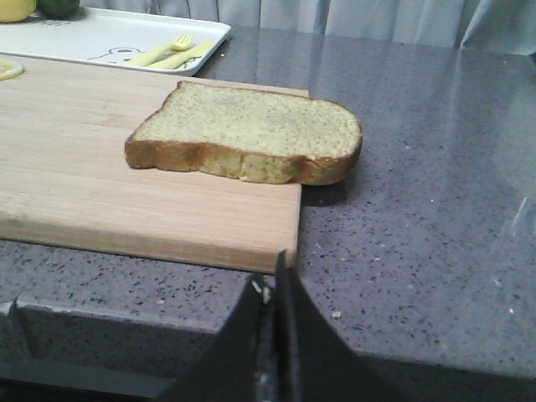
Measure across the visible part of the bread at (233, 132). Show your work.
True span ≈ 14.2 cm
Edge pixels: (143, 122), (360, 148)
Span in the image = √((360 - 143)² + (148 - 122)²) = 219 px
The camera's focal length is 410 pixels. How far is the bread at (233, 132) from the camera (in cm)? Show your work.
Depth = focal length · true span / span in the image = 410 · 14.2 / 219 = 26.6 cm
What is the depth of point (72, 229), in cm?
20.6
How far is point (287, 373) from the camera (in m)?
0.07
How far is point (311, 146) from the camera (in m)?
0.26
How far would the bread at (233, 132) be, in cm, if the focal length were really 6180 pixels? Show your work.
Depth = focal length · true span / span in the image = 6180 · 14.2 / 219 = 400.7 cm
